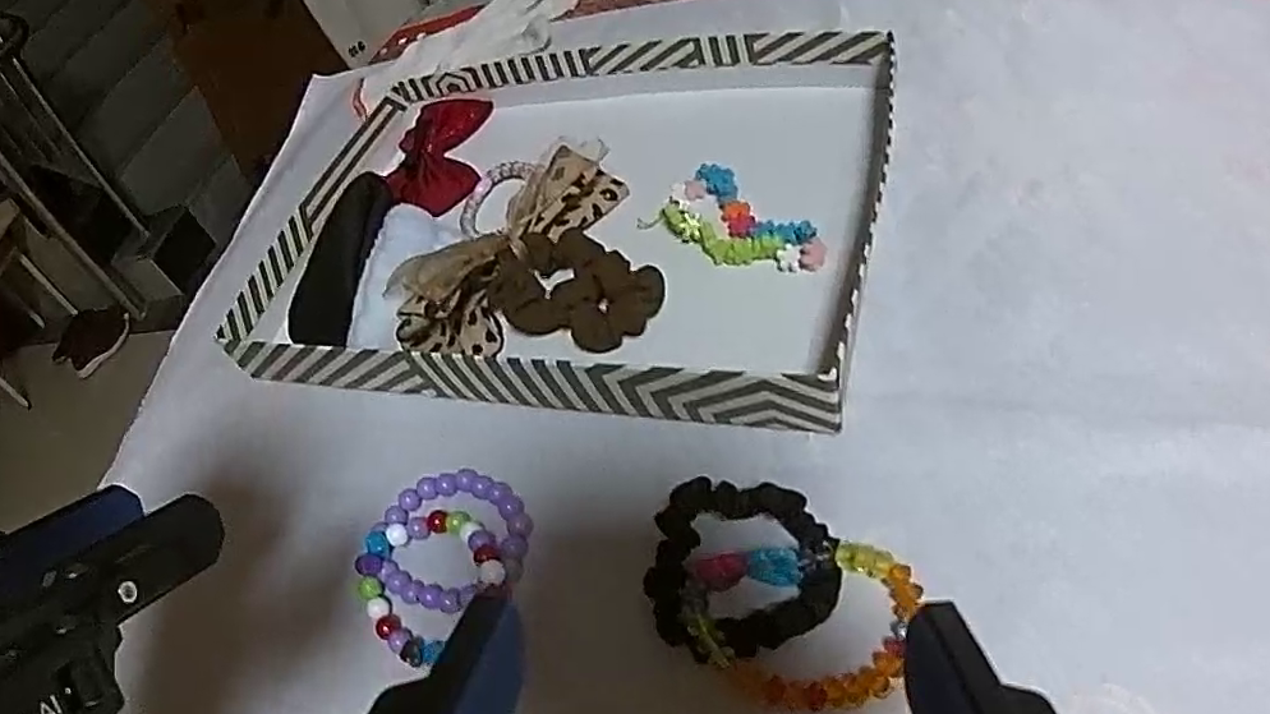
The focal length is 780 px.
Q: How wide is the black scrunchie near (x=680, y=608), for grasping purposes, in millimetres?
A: 64mm
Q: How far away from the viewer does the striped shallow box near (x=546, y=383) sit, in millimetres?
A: 300mm
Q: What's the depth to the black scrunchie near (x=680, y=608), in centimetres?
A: 25.0cm
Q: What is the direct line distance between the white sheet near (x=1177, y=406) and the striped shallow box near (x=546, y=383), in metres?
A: 0.242m
